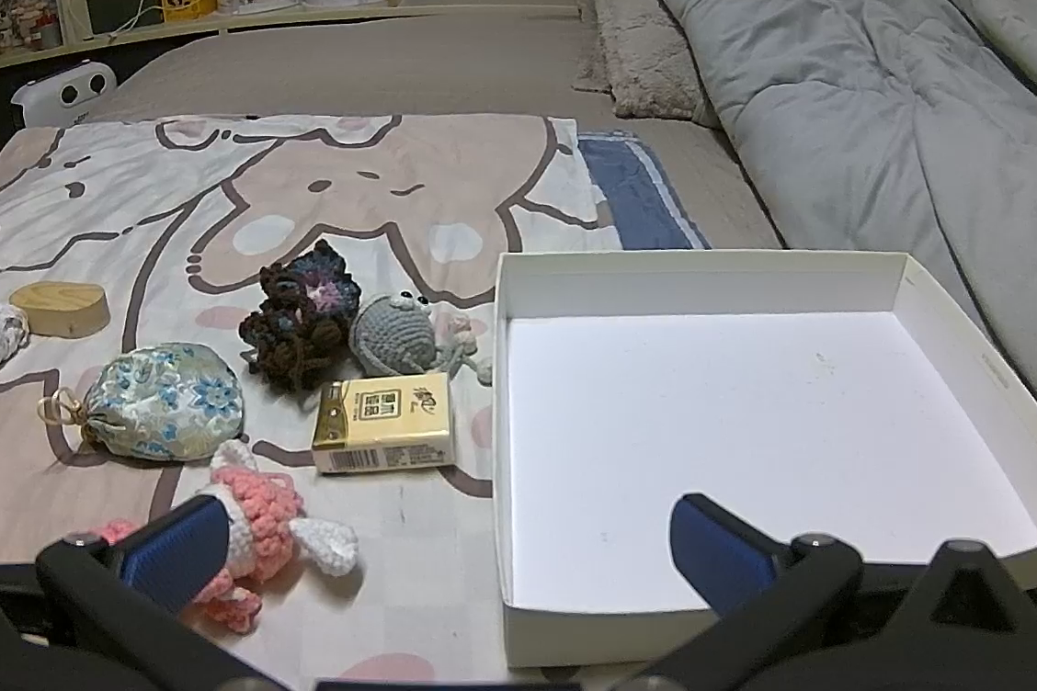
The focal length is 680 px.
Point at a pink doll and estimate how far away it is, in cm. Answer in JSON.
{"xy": [264, 507], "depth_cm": 28.7}
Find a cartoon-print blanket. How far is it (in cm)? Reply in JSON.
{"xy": [172, 213], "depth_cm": 60.1}
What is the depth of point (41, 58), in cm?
120.1
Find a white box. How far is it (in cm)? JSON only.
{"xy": [820, 391], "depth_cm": 39.1}
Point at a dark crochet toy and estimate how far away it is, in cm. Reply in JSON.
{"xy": [300, 325], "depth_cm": 40.2}
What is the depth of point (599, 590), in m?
0.292
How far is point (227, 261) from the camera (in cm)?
53.1
